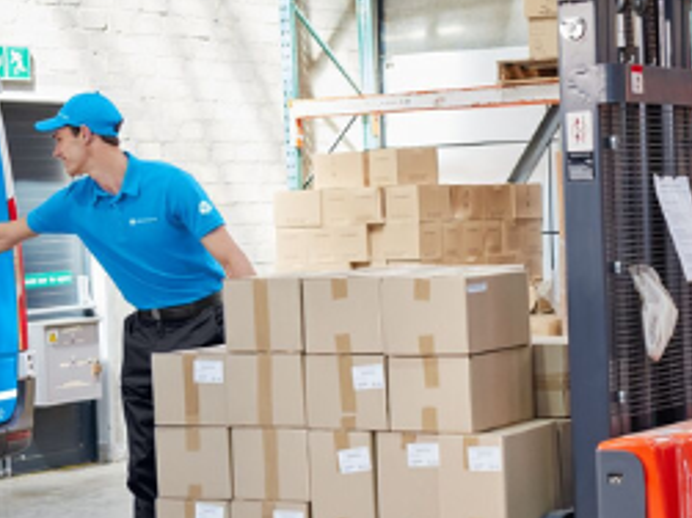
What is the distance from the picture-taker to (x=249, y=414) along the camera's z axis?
5.46 metres

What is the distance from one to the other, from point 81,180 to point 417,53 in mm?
8052

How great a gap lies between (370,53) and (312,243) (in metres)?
2.81

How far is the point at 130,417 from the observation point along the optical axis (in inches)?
250

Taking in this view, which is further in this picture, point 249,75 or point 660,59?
point 249,75

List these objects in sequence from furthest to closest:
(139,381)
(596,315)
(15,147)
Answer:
(15,147) > (139,381) > (596,315)

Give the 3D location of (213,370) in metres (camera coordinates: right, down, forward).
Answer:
(-0.38, 0.33, 5.55)

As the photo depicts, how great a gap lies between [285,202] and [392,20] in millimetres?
2820

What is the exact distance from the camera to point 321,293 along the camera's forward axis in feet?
17.4

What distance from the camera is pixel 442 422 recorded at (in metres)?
5.07

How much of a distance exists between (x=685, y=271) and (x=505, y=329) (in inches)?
20.6

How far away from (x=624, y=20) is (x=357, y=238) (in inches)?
260

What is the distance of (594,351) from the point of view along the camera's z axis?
4.96 meters

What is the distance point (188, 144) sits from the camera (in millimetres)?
12482

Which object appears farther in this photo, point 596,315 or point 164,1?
point 164,1

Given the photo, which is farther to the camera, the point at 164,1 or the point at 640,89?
the point at 164,1

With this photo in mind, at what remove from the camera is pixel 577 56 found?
498 centimetres

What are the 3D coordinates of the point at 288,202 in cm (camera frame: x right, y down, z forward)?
(-36, -36, 1196)

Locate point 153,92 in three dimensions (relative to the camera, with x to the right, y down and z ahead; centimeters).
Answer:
(-123, -107, 1220)

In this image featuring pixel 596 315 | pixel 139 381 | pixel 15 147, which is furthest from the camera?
pixel 15 147

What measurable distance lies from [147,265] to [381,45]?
27.2 feet

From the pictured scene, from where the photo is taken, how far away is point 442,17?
14.0m

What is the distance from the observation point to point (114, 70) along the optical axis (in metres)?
11.9
